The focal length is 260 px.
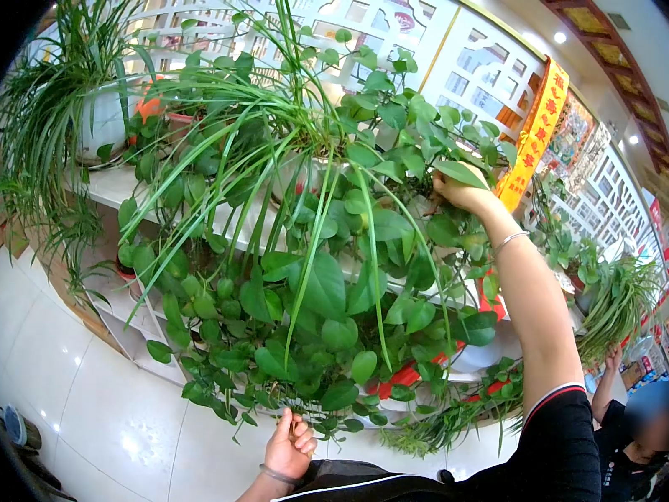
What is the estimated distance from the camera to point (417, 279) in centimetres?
36.2

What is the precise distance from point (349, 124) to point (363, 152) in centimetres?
10.1

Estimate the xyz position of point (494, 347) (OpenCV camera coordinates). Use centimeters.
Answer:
(50.3, 30.7, 65.8)

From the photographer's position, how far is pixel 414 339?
43.8cm

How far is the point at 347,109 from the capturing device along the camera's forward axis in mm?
525

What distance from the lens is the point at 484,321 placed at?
365 millimetres

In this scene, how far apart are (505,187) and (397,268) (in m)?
0.41

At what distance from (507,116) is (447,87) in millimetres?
223

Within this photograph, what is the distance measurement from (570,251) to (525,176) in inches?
10.66

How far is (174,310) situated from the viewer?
39.7cm

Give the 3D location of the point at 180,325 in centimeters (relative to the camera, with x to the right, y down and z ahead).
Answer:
(-29.1, 13.7, 40.6)

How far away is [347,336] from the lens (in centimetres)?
36.8

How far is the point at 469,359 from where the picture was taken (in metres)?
0.69

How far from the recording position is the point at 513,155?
489 millimetres

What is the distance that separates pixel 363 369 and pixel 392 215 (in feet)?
0.88

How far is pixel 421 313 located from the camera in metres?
0.36

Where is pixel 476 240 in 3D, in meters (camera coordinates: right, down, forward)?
(0.222, -0.018, 0.360)
